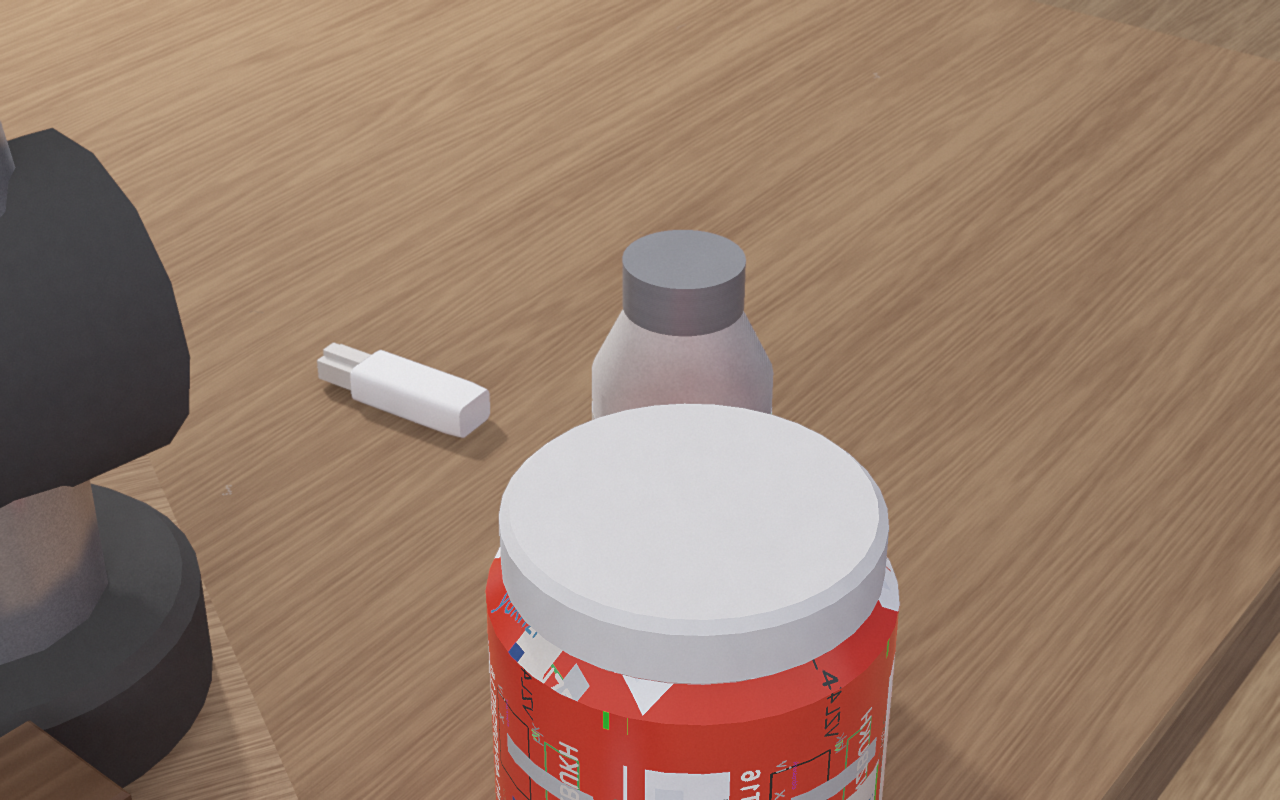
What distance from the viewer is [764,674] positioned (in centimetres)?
36.5

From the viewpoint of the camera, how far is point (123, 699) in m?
0.467

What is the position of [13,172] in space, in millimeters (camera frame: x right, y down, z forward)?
(-138, -50, 445)

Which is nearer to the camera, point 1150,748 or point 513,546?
point 513,546

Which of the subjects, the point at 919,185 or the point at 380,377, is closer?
the point at 380,377

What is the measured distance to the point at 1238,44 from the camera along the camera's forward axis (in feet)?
9.301

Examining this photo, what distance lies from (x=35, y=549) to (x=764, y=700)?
0.612 ft

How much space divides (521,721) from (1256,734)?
1369mm

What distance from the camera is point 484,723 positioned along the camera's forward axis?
0.504 meters

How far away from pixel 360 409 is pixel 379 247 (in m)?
0.105

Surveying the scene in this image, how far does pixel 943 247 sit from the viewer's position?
0.714 metres

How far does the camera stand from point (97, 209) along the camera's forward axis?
0.444 m

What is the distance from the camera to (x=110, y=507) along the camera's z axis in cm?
52.1

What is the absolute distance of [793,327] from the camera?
0.667 metres

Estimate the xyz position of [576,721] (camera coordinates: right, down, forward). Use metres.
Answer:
(-0.012, 0.059, 0.372)

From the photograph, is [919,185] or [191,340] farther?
[919,185]

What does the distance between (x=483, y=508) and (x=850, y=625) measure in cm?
22.4

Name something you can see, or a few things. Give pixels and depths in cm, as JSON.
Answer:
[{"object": "plug", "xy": [407, 389], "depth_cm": 61.3}]
